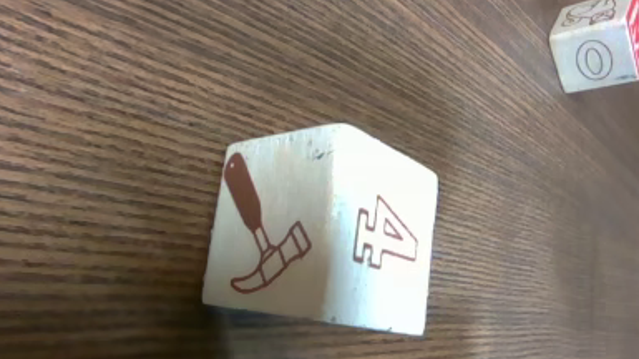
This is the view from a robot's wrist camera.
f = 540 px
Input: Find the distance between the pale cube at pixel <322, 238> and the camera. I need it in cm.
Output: 8.1 cm.
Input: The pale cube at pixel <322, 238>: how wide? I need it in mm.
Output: 39 mm.
